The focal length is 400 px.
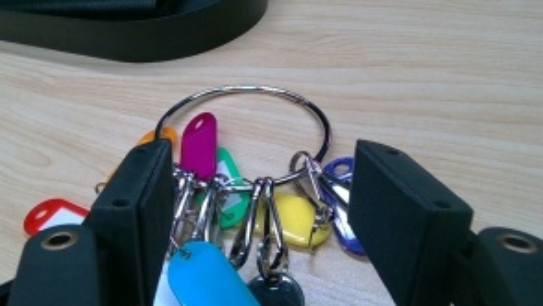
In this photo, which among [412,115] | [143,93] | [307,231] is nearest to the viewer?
[307,231]

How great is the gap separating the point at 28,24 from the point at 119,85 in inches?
3.99

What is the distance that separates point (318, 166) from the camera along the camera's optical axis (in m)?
0.171

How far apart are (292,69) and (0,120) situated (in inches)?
7.13

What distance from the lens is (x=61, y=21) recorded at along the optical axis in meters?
0.261

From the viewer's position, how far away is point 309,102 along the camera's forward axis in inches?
8.43

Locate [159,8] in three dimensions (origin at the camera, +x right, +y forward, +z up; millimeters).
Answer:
(-82, 289, 107)

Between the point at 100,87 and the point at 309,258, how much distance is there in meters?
0.175

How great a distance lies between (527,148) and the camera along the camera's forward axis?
0.619ft

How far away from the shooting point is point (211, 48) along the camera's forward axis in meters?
0.269

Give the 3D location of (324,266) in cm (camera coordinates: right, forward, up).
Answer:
(1.9, 15.2, -4.2)

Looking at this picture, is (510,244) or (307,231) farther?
(307,231)

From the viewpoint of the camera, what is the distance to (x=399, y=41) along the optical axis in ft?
0.852

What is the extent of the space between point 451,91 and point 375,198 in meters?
0.152

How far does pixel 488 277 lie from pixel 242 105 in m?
0.170

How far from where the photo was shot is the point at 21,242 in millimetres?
165

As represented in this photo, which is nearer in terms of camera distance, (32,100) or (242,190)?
(242,190)

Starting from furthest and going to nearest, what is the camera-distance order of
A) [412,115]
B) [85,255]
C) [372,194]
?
[412,115]
[372,194]
[85,255]

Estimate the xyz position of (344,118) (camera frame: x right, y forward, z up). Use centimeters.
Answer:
(3.7, 21.0, 1.7)

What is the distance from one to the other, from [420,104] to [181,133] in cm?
12.4

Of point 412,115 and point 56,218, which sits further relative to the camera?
point 412,115

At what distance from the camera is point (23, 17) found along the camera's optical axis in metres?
0.274

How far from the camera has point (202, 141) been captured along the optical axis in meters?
0.184
